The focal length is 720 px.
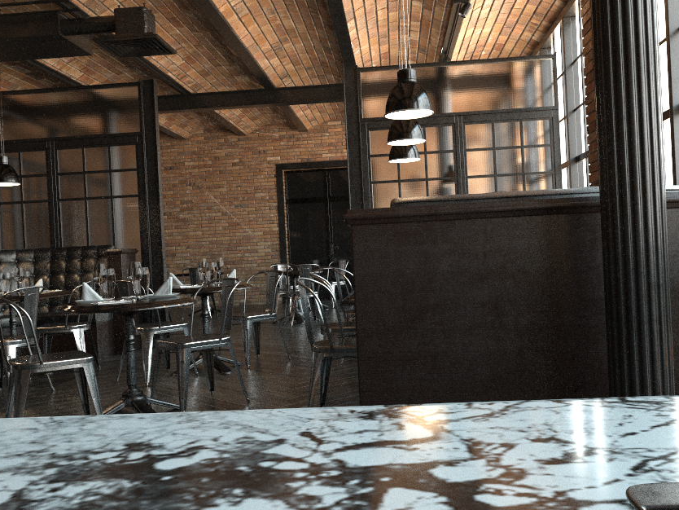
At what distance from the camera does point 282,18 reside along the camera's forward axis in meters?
8.25

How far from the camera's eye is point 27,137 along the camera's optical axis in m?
8.45

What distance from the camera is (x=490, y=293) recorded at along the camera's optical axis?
2636 millimetres

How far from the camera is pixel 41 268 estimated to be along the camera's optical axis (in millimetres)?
8003

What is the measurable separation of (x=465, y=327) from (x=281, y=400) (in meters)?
2.58

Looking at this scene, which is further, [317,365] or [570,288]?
[317,365]

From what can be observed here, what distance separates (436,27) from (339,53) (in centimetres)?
136

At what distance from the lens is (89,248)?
803 cm

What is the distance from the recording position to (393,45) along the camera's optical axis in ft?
31.3

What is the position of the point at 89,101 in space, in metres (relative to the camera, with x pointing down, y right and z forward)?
(-1.78, -2.90, 8.39)

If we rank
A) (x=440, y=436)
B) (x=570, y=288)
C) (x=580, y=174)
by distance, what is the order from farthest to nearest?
(x=580, y=174)
(x=570, y=288)
(x=440, y=436)

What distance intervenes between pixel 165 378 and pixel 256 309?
724 cm

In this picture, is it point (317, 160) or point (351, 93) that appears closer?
point (351, 93)

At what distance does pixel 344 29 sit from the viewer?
26.6 ft

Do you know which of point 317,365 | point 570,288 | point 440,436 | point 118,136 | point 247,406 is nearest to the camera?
point 440,436

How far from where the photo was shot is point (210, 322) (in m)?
11.3

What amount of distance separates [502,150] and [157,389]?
4.64 m

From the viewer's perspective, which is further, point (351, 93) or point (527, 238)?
point (351, 93)

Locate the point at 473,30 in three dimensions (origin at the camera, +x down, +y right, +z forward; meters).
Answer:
(-2.77, 1.65, 8.90)

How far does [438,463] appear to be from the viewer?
1.10 feet

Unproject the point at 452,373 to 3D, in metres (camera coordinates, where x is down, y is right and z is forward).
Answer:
(0.44, 0.41, 2.65)

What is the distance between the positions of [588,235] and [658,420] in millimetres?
2338

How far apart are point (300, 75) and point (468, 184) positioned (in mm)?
3891
